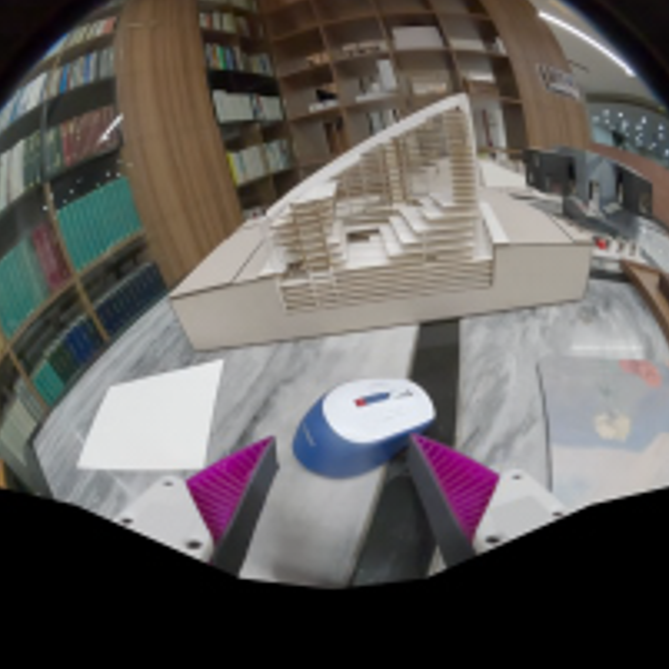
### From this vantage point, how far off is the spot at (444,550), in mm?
77mm

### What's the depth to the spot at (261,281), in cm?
29.9cm

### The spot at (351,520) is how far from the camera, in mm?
165mm

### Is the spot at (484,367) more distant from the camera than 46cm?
no

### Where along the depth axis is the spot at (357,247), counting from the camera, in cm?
33.0cm

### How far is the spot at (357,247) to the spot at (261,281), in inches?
4.7in

